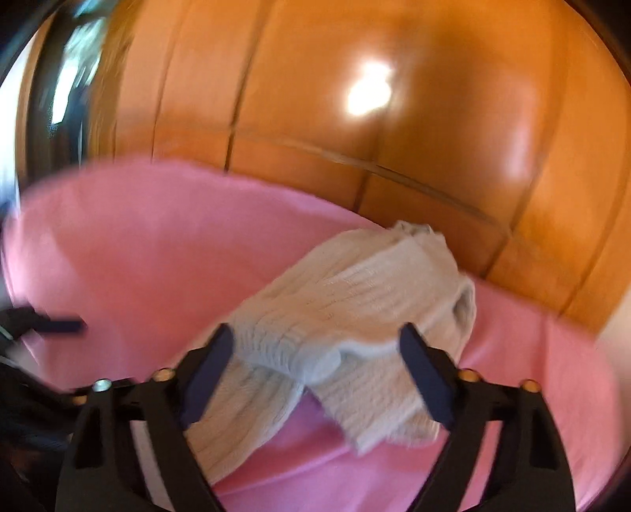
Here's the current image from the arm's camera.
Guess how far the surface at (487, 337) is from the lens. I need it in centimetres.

Close to 33.3cm.

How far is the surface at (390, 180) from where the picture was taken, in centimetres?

The depth is 56.2cm.

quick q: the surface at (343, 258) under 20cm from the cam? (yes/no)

no

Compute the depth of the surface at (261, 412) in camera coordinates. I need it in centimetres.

16.8cm from the camera.

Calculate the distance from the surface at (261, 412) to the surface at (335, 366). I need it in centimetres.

I get 7.2cm.

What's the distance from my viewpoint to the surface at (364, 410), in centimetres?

Depth: 16.1cm.

